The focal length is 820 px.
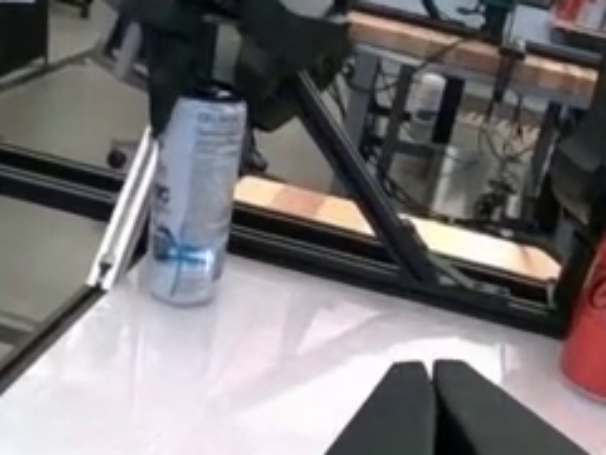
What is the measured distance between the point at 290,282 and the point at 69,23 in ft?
13.352

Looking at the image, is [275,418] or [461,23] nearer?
[275,418]

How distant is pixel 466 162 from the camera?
10.885 feet

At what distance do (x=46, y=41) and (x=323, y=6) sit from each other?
3714 mm

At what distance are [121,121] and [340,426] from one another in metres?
3.156

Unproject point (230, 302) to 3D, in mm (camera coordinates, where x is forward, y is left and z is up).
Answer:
(632, 55, -59)

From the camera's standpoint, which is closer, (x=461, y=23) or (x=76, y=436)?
(x=76, y=436)

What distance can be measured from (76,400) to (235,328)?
0.461 ft

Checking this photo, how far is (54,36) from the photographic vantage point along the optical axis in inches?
168.02

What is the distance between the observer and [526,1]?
213.4cm

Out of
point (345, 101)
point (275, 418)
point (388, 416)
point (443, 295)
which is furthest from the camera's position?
point (345, 101)

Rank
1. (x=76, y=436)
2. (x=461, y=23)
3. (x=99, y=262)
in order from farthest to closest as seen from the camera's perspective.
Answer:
(x=461, y=23) > (x=99, y=262) > (x=76, y=436)

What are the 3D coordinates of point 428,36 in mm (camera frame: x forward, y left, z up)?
(2122, -330, 494)

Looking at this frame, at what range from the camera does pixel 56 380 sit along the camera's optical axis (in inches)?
19.93

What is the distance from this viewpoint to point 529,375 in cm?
60.0

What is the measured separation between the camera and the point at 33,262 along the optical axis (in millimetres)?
2399

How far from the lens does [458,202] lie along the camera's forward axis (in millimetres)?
3135

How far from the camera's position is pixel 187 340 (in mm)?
573

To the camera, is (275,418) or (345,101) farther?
(345,101)

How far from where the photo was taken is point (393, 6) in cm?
226.7

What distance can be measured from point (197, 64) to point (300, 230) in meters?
0.229

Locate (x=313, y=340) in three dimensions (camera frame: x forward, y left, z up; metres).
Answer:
(0.601, -0.009, -0.084)

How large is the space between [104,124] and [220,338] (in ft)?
9.854
